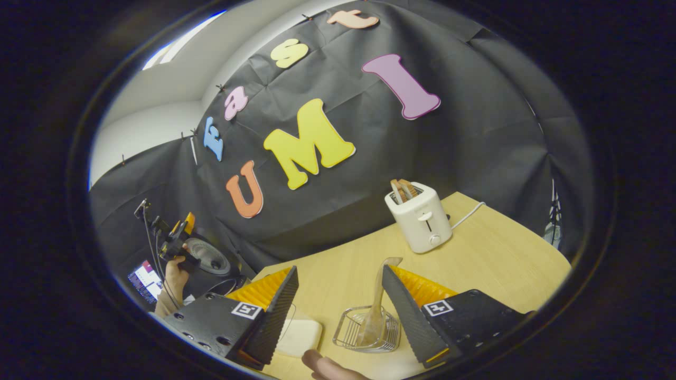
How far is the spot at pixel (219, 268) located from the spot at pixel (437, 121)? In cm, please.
90.4
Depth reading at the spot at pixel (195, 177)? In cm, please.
106.9
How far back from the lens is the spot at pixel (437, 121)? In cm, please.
44.6
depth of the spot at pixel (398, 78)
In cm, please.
41.1
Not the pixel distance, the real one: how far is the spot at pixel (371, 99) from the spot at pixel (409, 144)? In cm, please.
21.9
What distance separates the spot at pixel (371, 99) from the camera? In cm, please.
48.6
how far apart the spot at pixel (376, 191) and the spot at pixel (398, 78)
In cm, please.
48.1
